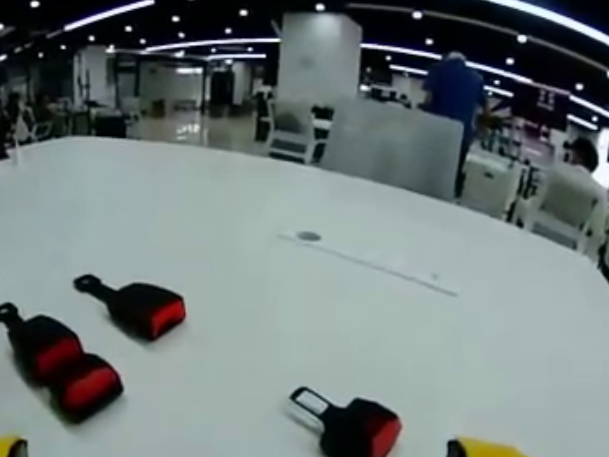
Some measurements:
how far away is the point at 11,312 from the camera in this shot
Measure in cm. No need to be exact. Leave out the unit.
29
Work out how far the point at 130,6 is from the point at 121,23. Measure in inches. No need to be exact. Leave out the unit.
29
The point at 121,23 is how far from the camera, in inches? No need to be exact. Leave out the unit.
210
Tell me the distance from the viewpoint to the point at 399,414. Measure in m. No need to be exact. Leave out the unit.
0.28
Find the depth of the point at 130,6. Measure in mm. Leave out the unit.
4770
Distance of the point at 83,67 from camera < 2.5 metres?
No
